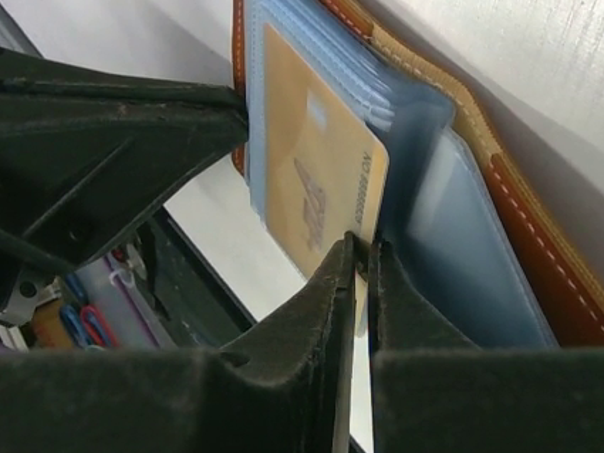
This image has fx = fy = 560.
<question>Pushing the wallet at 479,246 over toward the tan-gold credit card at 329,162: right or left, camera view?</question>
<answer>left</answer>
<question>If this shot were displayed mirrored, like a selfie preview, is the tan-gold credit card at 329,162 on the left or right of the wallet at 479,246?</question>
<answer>right</answer>
